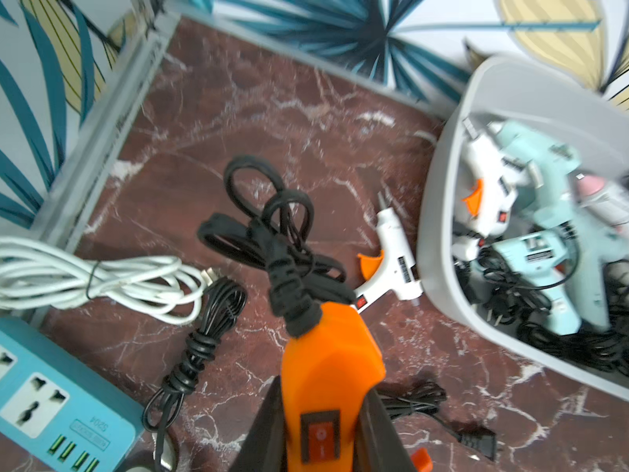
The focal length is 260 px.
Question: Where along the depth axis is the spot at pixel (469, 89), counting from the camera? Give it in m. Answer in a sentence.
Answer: The camera sees the spot at pixel (469, 89) at a depth of 0.291 m.

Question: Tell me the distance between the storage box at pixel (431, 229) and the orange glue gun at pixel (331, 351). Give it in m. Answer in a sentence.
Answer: The distance of the storage box at pixel (431, 229) from the orange glue gun at pixel (331, 351) is about 0.244 m.

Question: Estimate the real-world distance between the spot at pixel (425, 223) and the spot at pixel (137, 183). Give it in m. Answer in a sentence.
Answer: A straight line from the spot at pixel (425, 223) to the spot at pixel (137, 183) would be 0.322 m long.

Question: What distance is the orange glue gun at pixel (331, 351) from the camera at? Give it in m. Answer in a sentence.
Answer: The camera is separated from the orange glue gun at pixel (331, 351) by 0.066 m.

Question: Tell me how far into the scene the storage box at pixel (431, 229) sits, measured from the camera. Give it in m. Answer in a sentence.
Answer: The storage box at pixel (431, 229) lies at roughly 0.277 m from the camera.

